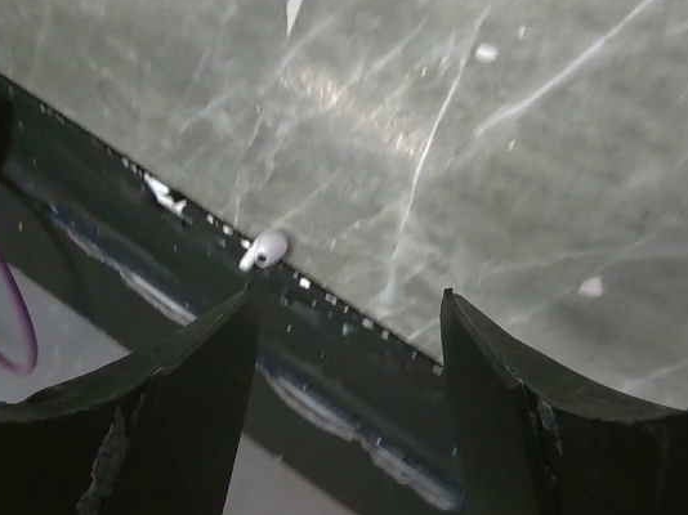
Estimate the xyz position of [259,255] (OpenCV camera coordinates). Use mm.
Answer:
(-42, -1, 258)

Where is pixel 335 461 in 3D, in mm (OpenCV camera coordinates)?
(-4, 116, 291)

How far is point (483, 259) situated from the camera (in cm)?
22.5

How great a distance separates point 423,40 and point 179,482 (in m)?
0.18

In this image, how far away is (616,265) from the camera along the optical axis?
0.20m

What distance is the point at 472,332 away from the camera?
10.6cm

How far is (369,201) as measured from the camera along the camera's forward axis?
23.8 centimetres

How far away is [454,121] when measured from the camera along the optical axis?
0.21 meters

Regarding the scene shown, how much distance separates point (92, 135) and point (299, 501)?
25.0 centimetres

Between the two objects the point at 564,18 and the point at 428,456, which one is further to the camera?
the point at 428,456

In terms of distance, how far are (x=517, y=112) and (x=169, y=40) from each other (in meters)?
0.17

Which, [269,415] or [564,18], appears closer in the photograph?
[564,18]

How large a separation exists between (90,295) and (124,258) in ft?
0.14

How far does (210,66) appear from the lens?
24.9 centimetres

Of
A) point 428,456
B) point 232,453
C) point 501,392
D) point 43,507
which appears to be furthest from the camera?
point 428,456

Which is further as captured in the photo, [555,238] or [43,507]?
[555,238]

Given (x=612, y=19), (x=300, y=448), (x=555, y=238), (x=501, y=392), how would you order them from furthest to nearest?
(x=300, y=448) → (x=555, y=238) → (x=612, y=19) → (x=501, y=392)

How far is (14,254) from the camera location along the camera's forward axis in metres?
0.34

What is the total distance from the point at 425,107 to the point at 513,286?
0.287 feet

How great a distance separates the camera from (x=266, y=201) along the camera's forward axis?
0.855 feet

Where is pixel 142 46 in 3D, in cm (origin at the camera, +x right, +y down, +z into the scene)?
(-10.4, -10.9, 26.1)

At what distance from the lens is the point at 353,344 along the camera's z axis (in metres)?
0.27

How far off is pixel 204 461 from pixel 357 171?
159 mm
